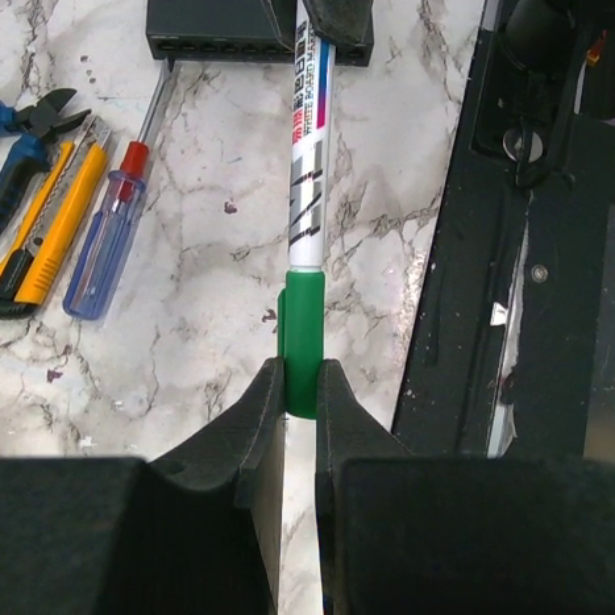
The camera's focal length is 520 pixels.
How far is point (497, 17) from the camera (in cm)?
41.2
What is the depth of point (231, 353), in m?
0.326
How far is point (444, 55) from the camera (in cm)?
39.7
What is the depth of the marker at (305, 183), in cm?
13.5
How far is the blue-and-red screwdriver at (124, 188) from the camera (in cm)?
32.7
